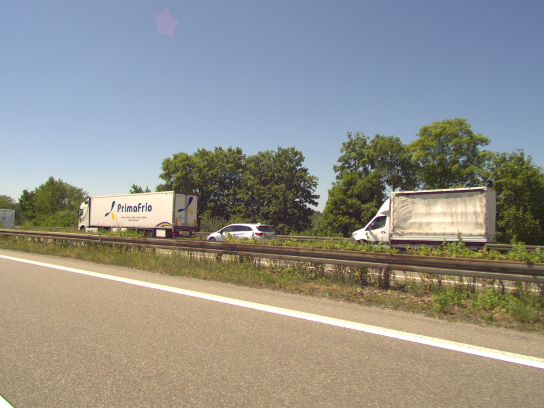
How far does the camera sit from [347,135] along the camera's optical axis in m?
37.1

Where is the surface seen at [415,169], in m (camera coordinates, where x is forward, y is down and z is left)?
(34.09, -2.85, -12.17)

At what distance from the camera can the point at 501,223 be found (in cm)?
1778

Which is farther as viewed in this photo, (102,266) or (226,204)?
(226,204)

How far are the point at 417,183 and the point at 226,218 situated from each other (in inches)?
822

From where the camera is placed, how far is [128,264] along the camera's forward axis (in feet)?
38.4

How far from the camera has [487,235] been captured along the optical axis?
18.0 metres

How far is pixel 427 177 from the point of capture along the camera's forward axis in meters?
30.4

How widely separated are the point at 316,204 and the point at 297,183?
4.41m

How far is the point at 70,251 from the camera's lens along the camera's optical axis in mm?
15374

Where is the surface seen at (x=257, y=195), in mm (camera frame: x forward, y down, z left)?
(40740, -829, 1545)

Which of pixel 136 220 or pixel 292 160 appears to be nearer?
pixel 136 220

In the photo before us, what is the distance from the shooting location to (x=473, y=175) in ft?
96.1

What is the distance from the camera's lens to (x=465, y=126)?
3060 cm

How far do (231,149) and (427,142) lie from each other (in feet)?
74.6

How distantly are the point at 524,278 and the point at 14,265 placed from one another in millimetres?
13016

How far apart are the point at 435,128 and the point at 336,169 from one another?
948 centimetres

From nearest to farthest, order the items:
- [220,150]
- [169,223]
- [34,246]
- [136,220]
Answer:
[34,246] < [169,223] < [136,220] < [220,150]

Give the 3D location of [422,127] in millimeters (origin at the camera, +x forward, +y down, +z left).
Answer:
(31213, -5800, -11660)

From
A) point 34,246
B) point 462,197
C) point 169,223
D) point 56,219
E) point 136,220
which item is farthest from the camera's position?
point 56,219

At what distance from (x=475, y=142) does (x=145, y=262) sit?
27.4 m

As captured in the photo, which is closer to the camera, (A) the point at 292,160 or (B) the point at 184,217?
(B) the point at 184,217

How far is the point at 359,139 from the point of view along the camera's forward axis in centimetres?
3592
